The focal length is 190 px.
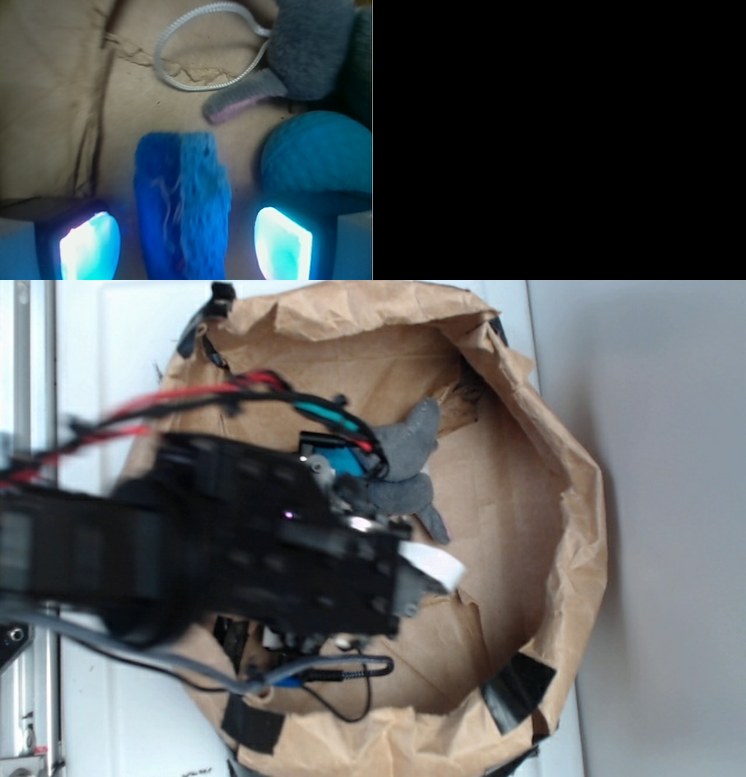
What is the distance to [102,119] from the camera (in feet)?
0.213

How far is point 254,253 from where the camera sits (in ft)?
0.267

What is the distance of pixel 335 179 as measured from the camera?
53 millimetres

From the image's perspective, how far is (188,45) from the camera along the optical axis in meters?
0.067

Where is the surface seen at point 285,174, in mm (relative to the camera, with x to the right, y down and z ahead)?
(35, 10, 61)

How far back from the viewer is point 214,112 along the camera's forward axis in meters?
0.066

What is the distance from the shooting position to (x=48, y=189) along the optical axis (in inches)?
2.46

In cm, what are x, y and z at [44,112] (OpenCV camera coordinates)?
(-4.3, -1.0, 6.1)

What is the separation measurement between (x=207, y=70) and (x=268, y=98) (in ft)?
0.087

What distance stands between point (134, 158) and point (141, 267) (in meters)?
0.044

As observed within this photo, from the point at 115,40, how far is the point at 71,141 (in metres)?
0.036

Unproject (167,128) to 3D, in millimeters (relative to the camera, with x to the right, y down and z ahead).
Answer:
(-4, -5, 69)

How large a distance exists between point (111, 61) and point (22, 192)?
0.054 m

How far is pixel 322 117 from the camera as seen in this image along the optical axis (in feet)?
0.192

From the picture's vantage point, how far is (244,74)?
0.070 m

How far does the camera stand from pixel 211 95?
67 millimetres

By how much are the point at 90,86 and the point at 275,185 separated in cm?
7.0

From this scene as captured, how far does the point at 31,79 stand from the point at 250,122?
79 mm
